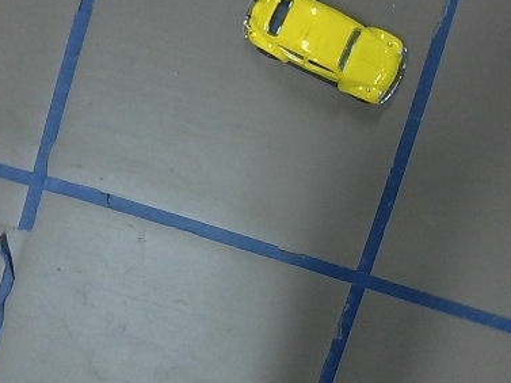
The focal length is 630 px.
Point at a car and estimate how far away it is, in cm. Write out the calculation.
Pixel: (297, 30)
Edge pixels: (249, 6), (399, 78)
Size in pixels = sqrt((399 - 249)**2 + (78 - 6)**2) = 166 px
True size ~ 11.4 cm
Distance = focal length * true size / size in pixels = 630 * 11.4 / 166 = 43.3 cm
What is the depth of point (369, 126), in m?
0.44
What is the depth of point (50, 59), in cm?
43.5
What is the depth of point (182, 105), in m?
0.44
